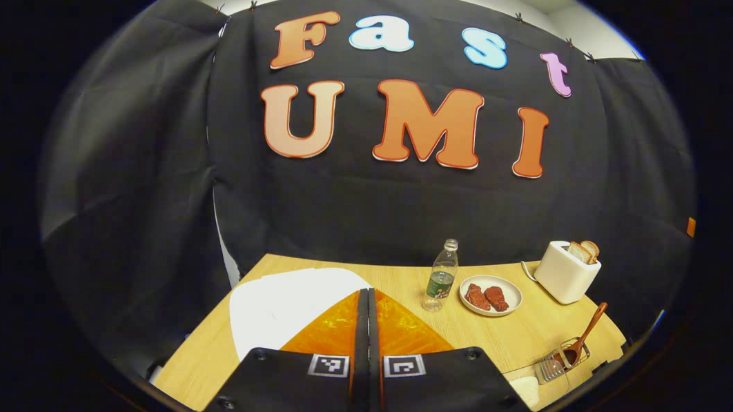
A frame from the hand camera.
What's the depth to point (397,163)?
Around 69.4 cm
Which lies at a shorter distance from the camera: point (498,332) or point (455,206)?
Point (498,332)
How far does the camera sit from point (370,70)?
Around 60.2 cm
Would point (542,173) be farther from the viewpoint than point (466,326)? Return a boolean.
True
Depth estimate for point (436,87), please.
Around 59.9 cm
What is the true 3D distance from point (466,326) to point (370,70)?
Around 89.0 cm
